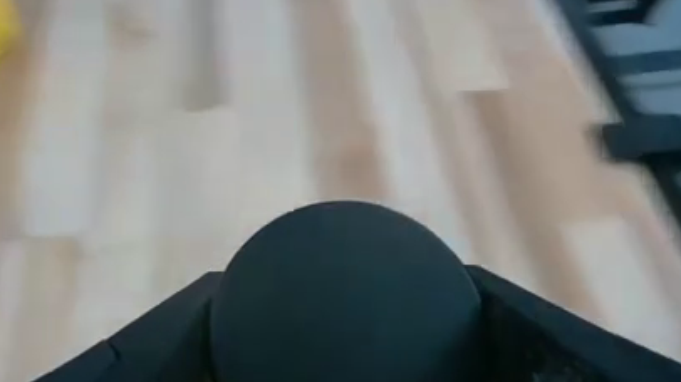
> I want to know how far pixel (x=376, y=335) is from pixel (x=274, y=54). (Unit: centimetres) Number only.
31.3
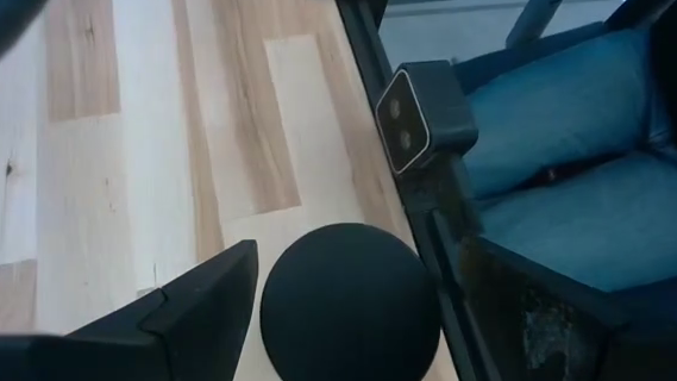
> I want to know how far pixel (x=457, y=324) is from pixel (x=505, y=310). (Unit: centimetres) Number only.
12.2
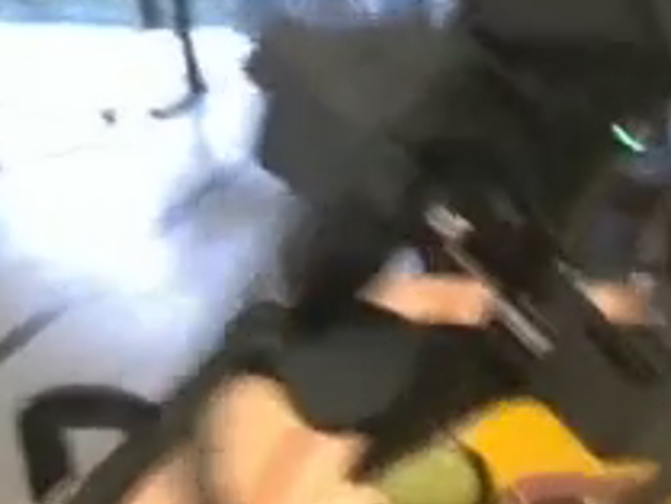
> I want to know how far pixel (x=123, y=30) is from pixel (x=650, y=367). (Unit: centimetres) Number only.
516.2
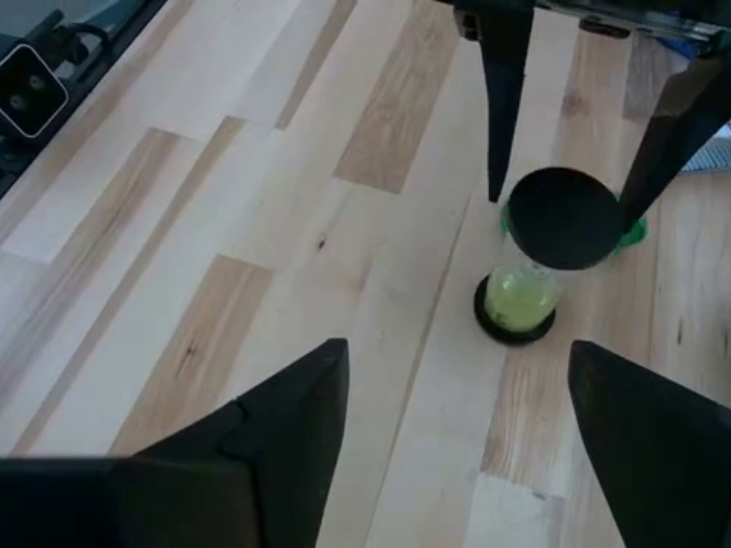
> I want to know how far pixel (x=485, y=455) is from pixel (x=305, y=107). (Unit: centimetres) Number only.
25.6
